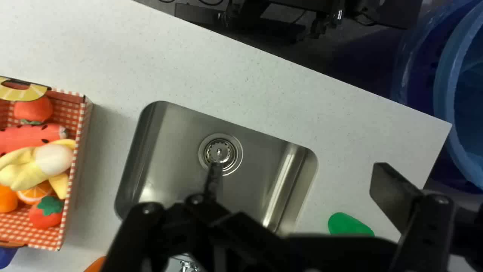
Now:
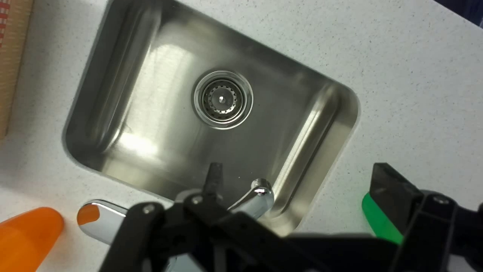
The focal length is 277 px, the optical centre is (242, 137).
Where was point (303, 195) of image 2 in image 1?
[288, 219]
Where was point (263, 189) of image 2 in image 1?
hidden
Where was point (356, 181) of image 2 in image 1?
[321, 209]
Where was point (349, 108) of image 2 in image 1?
[311, 157]
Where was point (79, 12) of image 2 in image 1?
[121, 123]
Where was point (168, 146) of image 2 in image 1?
[182, 193]
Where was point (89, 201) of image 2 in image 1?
hidden
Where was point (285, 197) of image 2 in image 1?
[275, 221]
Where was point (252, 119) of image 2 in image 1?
[243, 165]
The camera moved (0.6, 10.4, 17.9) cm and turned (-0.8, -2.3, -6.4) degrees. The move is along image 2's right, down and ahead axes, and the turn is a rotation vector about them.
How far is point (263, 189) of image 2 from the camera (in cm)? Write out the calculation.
Same point in image 1: hidden, so can't triangulate
Estimated depth: about 27.1 cm
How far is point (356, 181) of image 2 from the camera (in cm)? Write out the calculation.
Same point in image 1: (321, 209)
Lens distortion: small
Corrected for the turn = (321, 209) rotated by (0.8, 2.3, 6.4) degrees = (324, 215)
Disparity in y = 215 - 181 = 34 px
Pixels from centre = 215 - 137 = 78 px
Depth = (focal length * move down - pixels from centre * move ahead) / disparity = (277 * 10.4 - 78 * 17.9) / 34 = (2880.8 - 1396.2) / 34 = 1484.6 / 34 = 43.7 cm
